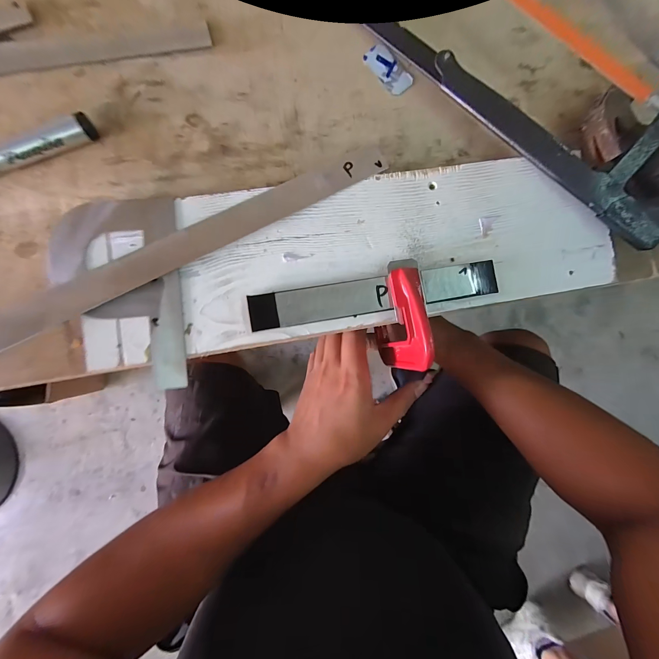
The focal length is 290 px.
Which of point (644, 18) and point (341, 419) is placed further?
point (644, 18)

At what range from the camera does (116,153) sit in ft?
0.778

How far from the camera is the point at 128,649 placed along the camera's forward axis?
0.222 m

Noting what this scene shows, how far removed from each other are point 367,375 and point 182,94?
29.1 centimetres

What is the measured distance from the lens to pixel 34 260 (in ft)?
0.743

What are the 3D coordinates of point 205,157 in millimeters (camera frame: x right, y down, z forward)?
(-106, -146, 244)

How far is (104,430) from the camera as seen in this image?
3.115 feet

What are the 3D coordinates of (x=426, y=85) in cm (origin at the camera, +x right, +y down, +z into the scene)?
(9.0, -22.5, 26.5)

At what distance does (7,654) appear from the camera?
200 mm

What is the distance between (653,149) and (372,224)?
236 mm

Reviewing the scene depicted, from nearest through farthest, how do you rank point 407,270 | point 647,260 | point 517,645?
point 407,270
point 647,260
point 517,645

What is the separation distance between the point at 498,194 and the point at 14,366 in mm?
415

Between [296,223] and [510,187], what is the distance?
0.600ft

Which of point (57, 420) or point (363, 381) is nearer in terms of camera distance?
point (363, 381)

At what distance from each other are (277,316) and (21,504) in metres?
1.257

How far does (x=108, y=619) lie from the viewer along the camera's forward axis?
21.6 cm

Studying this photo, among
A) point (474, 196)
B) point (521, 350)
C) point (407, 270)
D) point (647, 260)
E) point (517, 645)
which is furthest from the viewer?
point (517, 645)

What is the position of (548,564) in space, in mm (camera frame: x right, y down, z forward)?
(681, 732, 894)

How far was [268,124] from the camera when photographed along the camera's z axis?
0.822 ft

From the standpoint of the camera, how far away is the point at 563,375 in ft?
3.452

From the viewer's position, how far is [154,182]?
238 mm

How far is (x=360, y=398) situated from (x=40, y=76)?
1.232ft

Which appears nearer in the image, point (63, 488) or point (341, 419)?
point (341, 419)
